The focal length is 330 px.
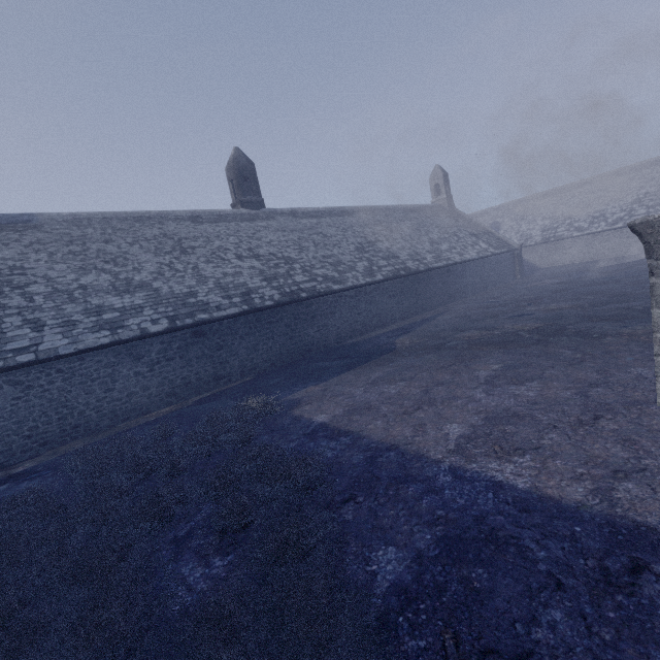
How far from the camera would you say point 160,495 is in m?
5.94

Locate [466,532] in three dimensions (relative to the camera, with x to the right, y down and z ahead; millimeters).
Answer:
(1689, 2504, 4078)

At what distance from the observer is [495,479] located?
4922 mm

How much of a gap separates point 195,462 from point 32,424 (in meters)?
6.91

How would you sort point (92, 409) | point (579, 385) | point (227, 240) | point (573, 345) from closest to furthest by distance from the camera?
point (579, 385)
point (573, 345)
point (92, 409)
point (227, 240)

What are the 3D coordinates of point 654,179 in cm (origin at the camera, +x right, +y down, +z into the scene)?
(3228, -1493, 3284)

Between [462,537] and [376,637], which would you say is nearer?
[376,637]

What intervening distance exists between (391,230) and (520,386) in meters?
20.4

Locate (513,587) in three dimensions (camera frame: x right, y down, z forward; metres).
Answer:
(1.84, 2.58, 3.31)

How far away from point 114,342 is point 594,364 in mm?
14379

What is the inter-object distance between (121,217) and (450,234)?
24740 millimetres

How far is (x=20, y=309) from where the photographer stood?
36.7 ft

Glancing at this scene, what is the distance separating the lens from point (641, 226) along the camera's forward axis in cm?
548

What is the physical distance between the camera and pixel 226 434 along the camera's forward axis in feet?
26.1

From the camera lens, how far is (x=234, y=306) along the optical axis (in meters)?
14.4

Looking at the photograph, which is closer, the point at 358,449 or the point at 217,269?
the point at 358,449

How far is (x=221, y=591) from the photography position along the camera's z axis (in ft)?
11.8

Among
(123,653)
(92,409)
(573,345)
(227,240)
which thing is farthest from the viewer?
(227,240)

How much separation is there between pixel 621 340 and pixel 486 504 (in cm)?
836

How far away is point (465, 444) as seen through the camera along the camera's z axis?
5.96 m

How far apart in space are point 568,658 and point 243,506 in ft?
13.4

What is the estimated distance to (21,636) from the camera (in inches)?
132

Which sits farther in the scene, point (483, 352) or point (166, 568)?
point (483, 352)
